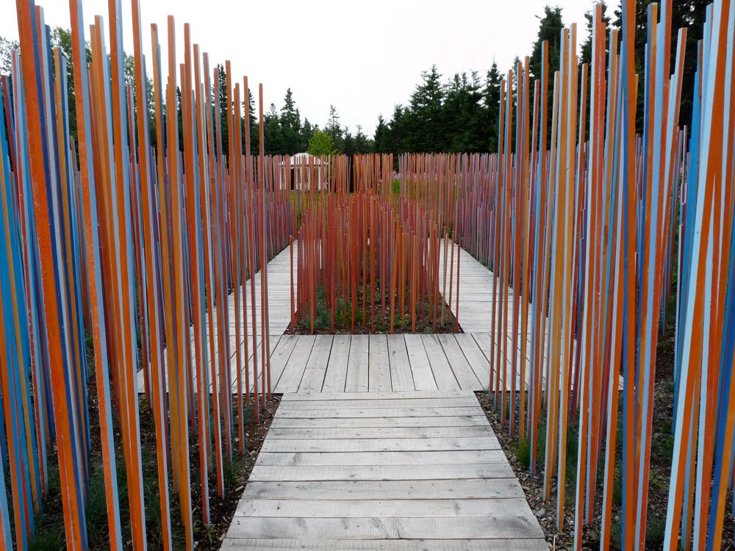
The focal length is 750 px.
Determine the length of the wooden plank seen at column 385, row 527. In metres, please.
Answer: Around 1.522 m
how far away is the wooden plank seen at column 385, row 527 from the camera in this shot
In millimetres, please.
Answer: Around 3705 mm
